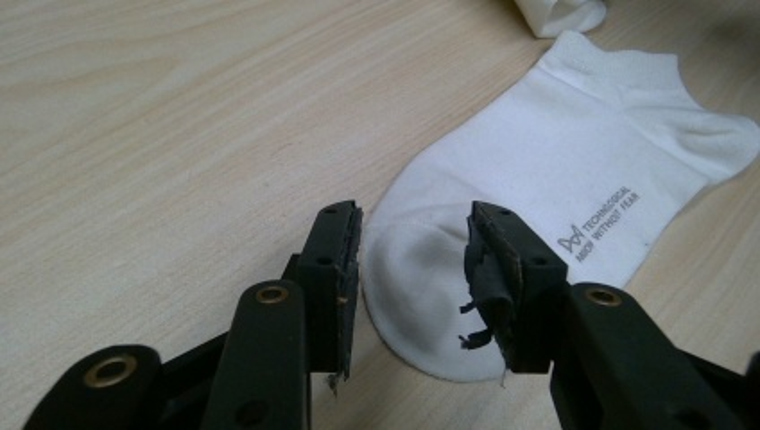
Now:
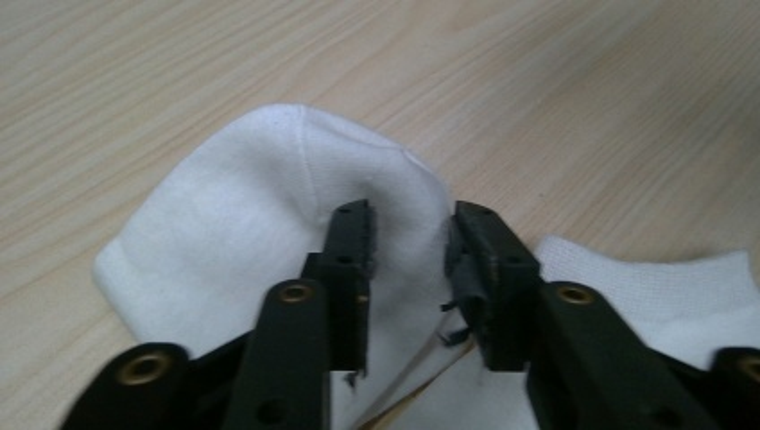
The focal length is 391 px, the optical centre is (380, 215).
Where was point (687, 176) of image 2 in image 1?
[643, 31]
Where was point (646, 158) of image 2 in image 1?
[618, 19]
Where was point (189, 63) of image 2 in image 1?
out of view
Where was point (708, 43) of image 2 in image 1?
out of view
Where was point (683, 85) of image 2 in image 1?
out of view
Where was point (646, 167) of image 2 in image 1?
[618, 23]
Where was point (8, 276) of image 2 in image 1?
[184, 22]
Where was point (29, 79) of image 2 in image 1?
out of view
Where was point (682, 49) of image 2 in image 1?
out of view
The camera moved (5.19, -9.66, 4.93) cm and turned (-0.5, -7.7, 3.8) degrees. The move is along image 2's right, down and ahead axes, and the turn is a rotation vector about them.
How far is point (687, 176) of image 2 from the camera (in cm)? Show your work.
Match in image 1: (643, 31)
Lens distortion: small
Corrected for the turn = (643, 31) rotated by (0.5, 7.7, -3.8) degrees = (714, -14)
Parallax in y = -14 - 176 = -190 px
Pixels from centre = -14 - 215 = -229 px
Depth = (focal length * move down - pixels from centre * move ahead) / parallax = (391 * (-9.66) - (-229) * 4.93) / (-190) = (-3777.06 - (-1128.97)) / (-190) = -2648.09 / (-190) = 13.9 cm
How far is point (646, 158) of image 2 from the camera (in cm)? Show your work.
Match in image 1: (618, 19)
Lens distortion: small
Corrected for the turn = (618, 19) rotated by (0.5, 7.7, -3.8) degrees = (683, -23)
Parallax in y = -23 - 158 = -181 px
Pixels from centre = -23 - 215 = -238 px
Depth = (focal length * move down - pixels from centre * move ahead) / parallax = (391 * (-9.66) - (-238) * 4.93) / (-181) = (-3777.06 - (-1173.34)) / (-181) = -2603.72 / (-181) = 14.4 cm
